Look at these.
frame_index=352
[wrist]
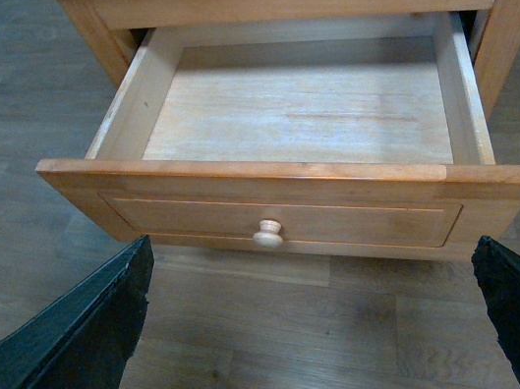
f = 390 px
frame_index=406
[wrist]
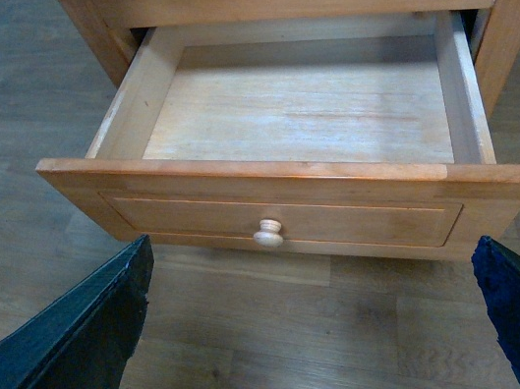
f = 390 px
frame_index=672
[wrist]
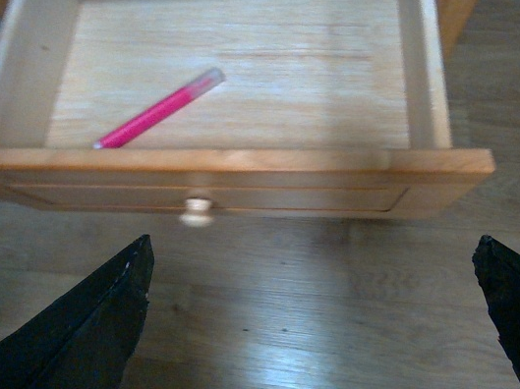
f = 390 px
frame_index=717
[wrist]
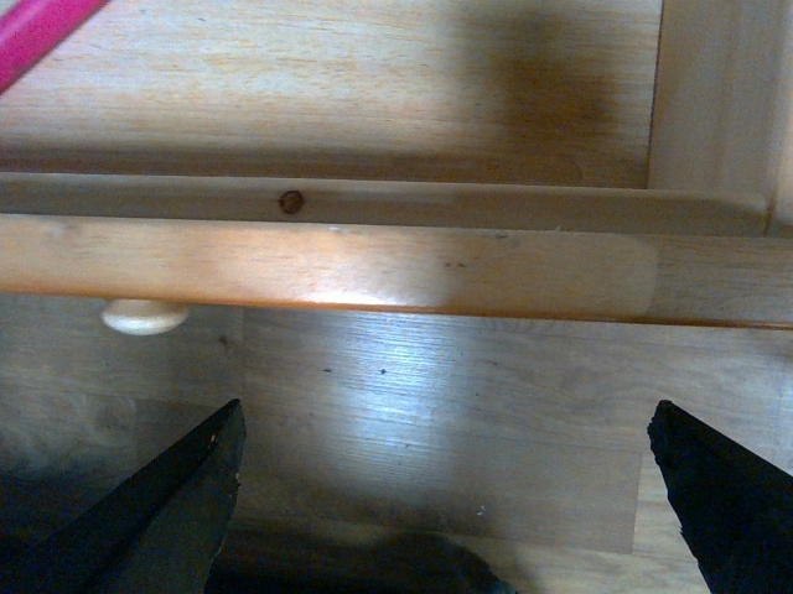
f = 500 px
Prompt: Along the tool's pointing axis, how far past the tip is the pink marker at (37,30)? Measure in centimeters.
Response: Still 13.0 centimeters.

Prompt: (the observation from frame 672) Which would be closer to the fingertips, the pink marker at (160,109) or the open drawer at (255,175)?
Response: Closest is the open drawer.

